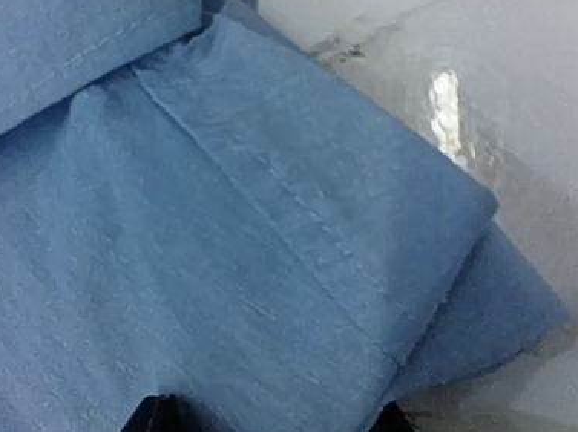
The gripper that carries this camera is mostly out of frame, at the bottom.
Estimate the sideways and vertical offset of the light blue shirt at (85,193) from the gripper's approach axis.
Left by 1.4 in and up by 1.2 in.
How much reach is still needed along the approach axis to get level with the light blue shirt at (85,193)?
1.4 in.
